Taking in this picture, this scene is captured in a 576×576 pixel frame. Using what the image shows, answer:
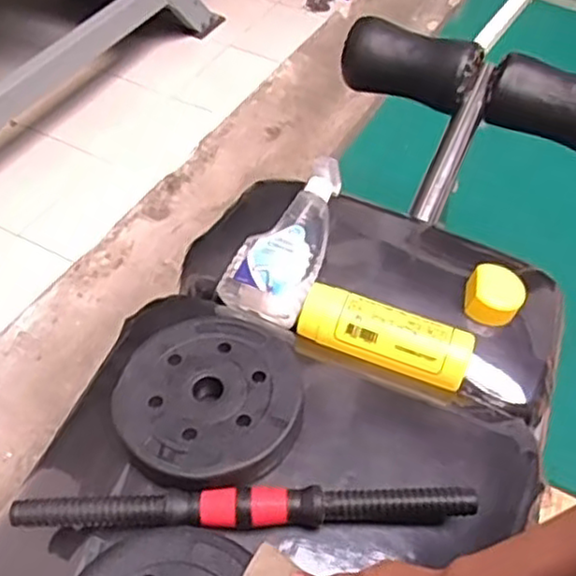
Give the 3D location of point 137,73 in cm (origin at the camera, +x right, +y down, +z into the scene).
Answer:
(-52.7, -75.3, 245.2)

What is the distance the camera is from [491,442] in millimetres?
708

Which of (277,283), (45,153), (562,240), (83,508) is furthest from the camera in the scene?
(45,153)

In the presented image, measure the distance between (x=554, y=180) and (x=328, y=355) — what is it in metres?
1.30

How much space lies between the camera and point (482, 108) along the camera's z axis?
3.787 feet

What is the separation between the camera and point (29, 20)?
8.396 ft

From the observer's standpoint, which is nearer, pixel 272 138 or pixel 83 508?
pixel 83 508

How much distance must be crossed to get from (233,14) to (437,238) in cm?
199.6

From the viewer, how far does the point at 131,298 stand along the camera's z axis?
151.9 centimetres

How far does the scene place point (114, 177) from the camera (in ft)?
7.29

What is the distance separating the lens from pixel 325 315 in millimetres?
744

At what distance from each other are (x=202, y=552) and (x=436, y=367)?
0.29m

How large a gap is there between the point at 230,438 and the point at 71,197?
5.665 feet

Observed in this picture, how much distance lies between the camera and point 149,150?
88.26 inches

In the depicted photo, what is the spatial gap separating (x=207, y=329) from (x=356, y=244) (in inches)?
11.61

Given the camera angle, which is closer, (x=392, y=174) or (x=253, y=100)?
(x=392, y=174)

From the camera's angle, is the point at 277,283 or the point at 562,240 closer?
the point at 277,283

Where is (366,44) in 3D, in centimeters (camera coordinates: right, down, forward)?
(13.1, -41.0, 117.5)

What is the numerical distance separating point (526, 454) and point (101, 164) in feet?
5.91

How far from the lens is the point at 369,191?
179.2 centimetres

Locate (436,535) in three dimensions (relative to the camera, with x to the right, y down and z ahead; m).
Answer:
(0.128, 0.214, 0.611)

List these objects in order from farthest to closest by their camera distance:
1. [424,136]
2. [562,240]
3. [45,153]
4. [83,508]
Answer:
[45,153]
[562,240]
[424,136]
[83,508]

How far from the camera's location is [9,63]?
2522 millimetres
